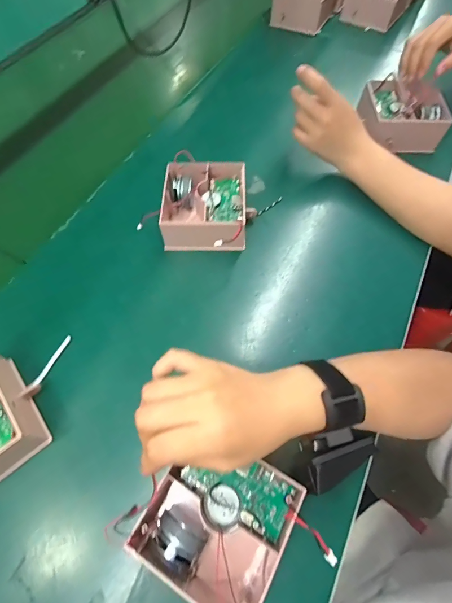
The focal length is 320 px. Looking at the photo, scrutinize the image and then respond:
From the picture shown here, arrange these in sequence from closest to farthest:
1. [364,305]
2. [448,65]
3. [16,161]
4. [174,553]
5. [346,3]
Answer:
[174,553] → [364,305] → [448,65] → [16,161] → [346,3]

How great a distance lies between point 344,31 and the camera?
621 mm

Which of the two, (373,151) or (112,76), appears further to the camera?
(112,76)

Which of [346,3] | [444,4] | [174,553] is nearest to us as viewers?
[174,553]

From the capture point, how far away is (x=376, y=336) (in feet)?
1.183

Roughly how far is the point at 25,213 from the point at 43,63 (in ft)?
1.481

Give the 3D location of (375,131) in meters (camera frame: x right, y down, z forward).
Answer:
(0.218, -0.248, 0.465)

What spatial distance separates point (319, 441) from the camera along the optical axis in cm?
26.3

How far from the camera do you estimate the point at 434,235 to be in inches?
15.61

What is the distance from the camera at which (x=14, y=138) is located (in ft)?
1.645

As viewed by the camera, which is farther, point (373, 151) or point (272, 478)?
point (373, 151)

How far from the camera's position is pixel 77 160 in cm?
57.8

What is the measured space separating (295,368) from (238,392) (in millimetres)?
62

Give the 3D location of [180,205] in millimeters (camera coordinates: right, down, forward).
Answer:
(-58, -122, 398)

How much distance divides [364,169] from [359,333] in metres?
0.211

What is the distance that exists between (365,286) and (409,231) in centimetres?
10.7

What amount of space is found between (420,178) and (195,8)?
47.37 inches

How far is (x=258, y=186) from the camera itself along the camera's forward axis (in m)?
0.448

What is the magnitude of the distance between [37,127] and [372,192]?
54.2 centimetres

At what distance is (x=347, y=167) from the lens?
1.372 feet

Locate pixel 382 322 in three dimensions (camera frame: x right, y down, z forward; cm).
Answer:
(17.5, 2.3, 36.1)

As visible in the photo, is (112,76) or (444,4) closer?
(112,76)

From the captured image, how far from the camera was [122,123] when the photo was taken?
1.957 ft
